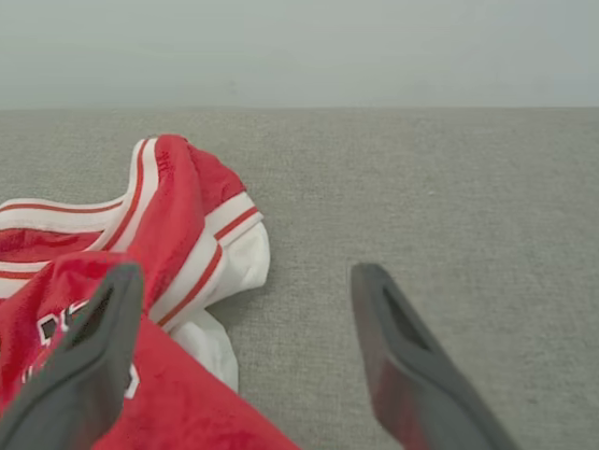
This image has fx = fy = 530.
The 3D distance between pixel <421, 223> and pixel <293, 307> comes to 0.09 meters.
The 3D distance between pixel <187, 41> and pixel <305, 243> comes to 0.36 meters.
The 3D distance between pixel <546, 130> and pixel <136, 30> comes to 0.40 meters.
Checking pixel <303, 366> against pixel <305, 243>, the one with less depth is pixel <303, 366>.
In camera coordinates, pixel <293, 307> has a depth of 0.25 meters.
The camera sees pixel <546, 130> at a depth of 0.39 meters.
From the lens, pixel <136, 30> is about 0.55 meters away.
